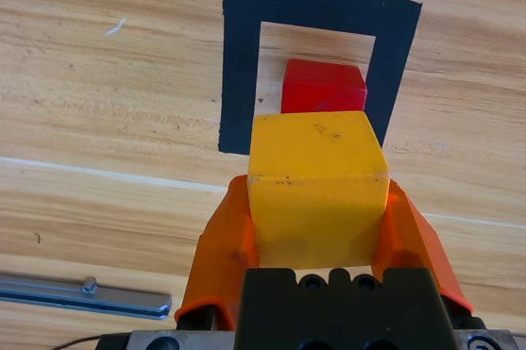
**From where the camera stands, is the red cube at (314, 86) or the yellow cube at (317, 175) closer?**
the yellow cube

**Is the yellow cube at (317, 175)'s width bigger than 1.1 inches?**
yes

